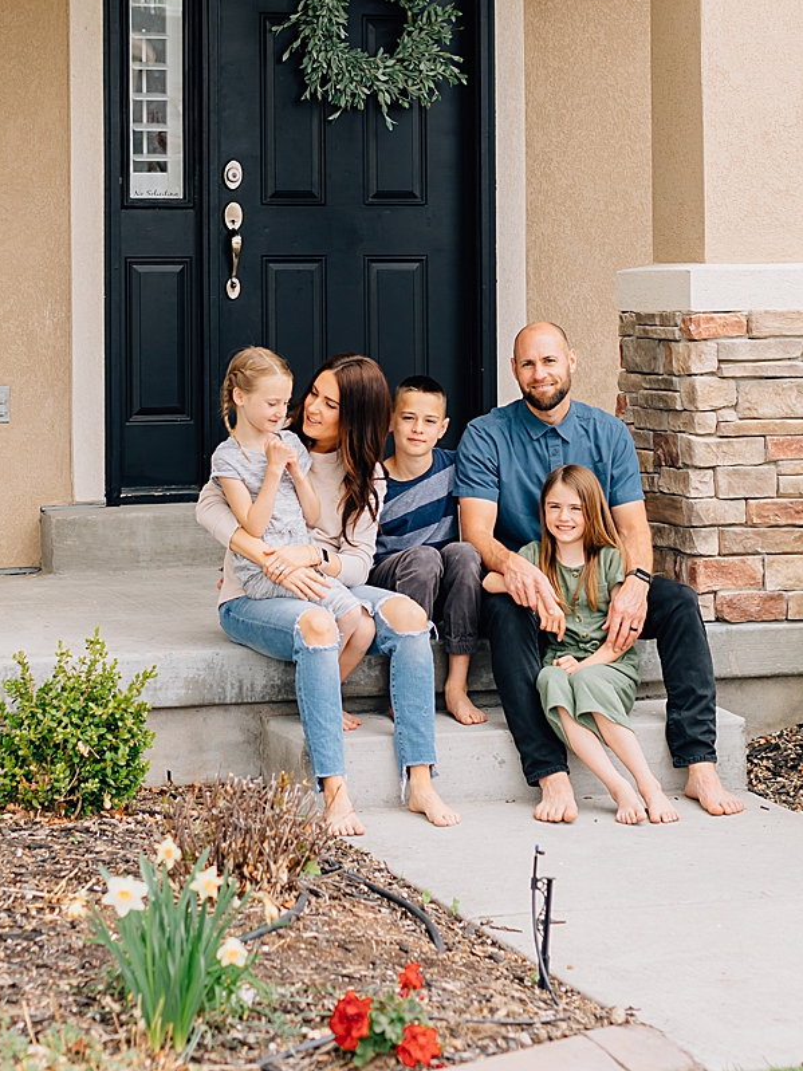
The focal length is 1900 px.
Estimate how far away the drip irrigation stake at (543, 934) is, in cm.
381.2
